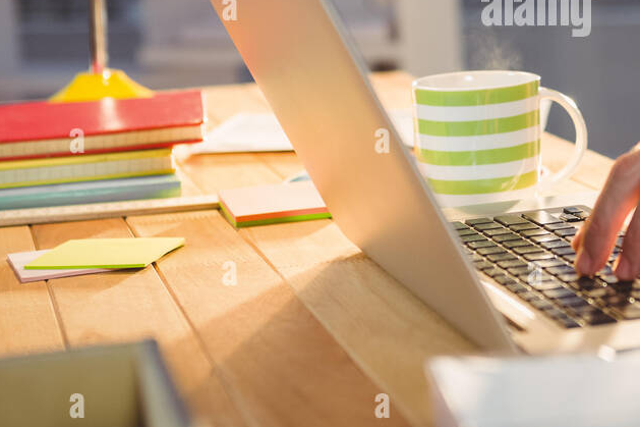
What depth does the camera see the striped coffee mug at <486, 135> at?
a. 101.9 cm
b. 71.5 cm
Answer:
a.
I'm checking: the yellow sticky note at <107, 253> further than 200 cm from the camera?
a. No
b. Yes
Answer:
a.
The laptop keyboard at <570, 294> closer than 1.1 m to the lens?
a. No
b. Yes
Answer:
b.
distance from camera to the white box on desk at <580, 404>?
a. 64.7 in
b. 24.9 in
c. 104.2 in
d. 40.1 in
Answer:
b.
